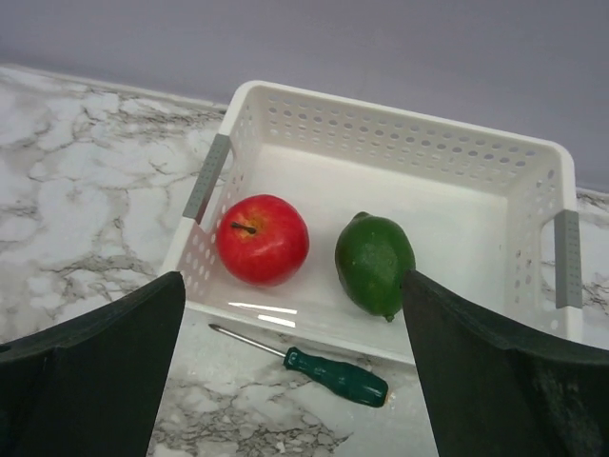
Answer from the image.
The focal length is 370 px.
Q: the depth at the red apple located at (x=263, y=240)? Measure in cm. Reply in plain English.
A: Looks like 29.2 cm.
Q: How far away from the viewer does the point at (x=239, y=29) sit? Measure in cm. Reply in plain English.
A: About 34.0 cm.
Q: Work out how far the basket located at (x=400, y=129) is from the camera's viewpoint. Measure in cm. Reply in plain English.
A: Looks like 34.4 cm.
Q: What is the distance between the point at (x=559, y=59) and the red apple located at (x=263, y=240), measured point to point? Measure in cm. Reply in plain English.
A: Around 27.3 cm.
